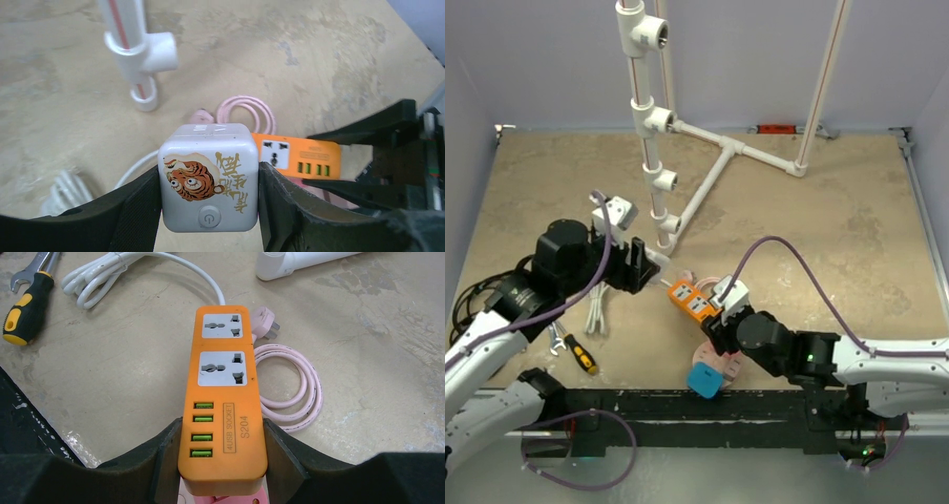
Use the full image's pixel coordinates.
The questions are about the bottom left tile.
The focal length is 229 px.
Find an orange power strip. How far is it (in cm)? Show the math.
Location: (222, 394)
Edge pixels: (184, 400), (260, 400)
Apparent size = 260 − 184 = 76 px
True size ≈ 4.8 cm
Distance = focal length × true size ÷ apparent size = 229 × 4.8 ÷ 76 = 14.5 cm
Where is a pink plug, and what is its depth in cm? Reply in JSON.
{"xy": [264, 324], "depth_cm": 25.3}
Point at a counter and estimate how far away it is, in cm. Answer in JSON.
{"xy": [367, 357], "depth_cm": 28.2}
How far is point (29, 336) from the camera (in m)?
0.26
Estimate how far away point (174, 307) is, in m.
0.30
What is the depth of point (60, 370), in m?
0.26
